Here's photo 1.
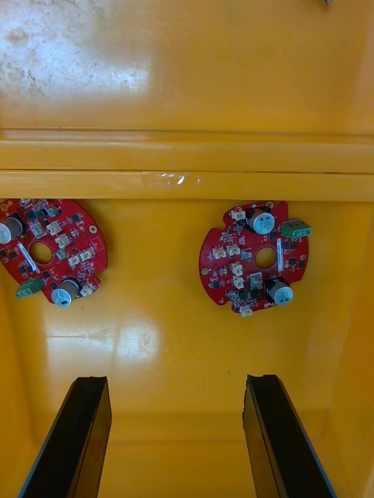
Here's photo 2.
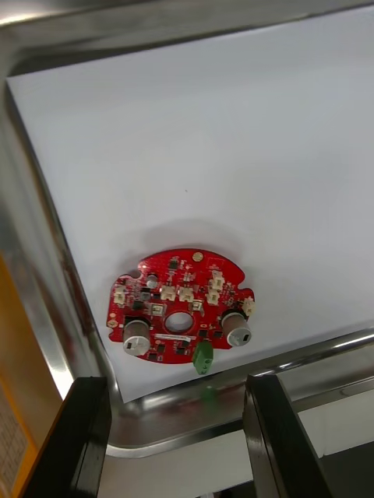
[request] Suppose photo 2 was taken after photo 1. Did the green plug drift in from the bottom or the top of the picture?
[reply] the top
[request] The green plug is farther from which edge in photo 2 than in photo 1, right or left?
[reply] right
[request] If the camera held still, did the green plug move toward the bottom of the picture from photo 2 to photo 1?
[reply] no
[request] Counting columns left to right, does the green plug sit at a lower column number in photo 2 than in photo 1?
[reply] yes
